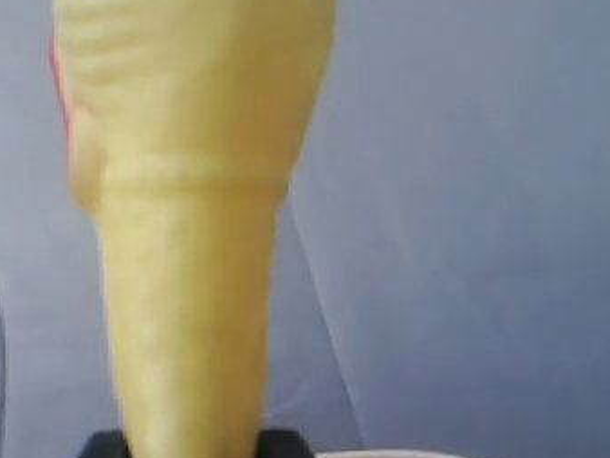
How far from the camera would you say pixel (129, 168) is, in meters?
Around 0.101 m
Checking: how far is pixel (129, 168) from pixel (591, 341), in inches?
Around 14.4 in
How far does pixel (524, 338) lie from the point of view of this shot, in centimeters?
Around 43.5 cm
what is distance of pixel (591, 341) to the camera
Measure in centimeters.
Around 43.0 cm
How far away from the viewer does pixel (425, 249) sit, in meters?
Around 0.417 m
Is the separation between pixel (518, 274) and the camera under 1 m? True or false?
True
